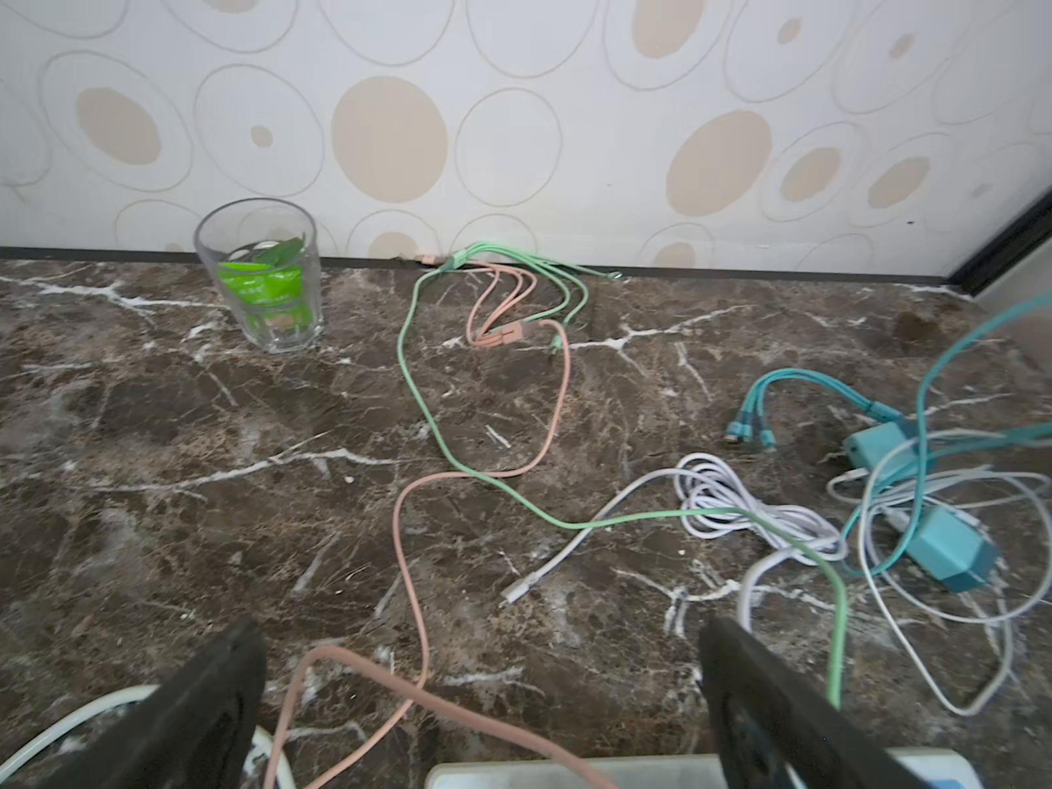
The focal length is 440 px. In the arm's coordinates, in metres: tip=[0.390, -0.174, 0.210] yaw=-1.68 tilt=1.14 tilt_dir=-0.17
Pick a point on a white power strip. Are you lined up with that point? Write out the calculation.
White power strip: at (937, 765)
Spot straight below the gripper: (439, 717)
Error right in the image ≈ 0.272 m
Error up in the image ≈ -0.021 m
Image right, in the arm's axes = (cos(yaw), sin(yaw)) = (cos(-1.68), sin(-1.68)) = (-0.109, -0.994)
Image up, in the arm's axes = (-sin(yaw), cos(yaw)) = (0.994, -0.109)
Move = error right × image right + error up × image up = 0.272 × (-0.109, -0.994) + (-0.021) × (0.994, -0.109) = (-0.051, -0.268) m
Target = tip + move = (0.390, -0.174) + (-0.051, -0.268) = (0.339, -0.442) m
Distance to move = √((-0.051)² + (-0.268)²) = 0.273 m
Lined up (within 0.02 m)? 0.273 ≥ 0.02, so no
